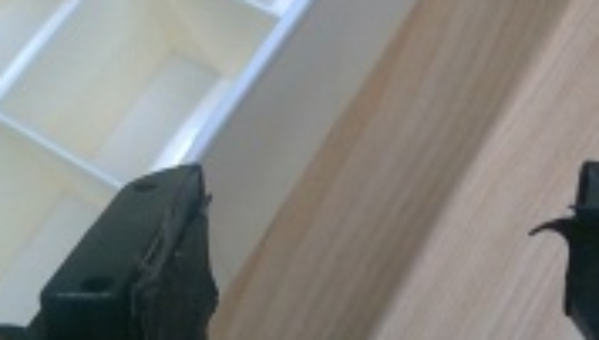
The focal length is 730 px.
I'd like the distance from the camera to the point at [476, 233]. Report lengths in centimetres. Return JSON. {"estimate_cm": 20.7}
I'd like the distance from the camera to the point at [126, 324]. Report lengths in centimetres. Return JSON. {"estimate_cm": 7.5}
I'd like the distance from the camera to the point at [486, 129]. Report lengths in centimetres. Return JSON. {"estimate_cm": 22.1}
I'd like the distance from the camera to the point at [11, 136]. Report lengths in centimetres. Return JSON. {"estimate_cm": 18.4}
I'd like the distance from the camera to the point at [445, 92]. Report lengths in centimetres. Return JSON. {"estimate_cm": 22.8}
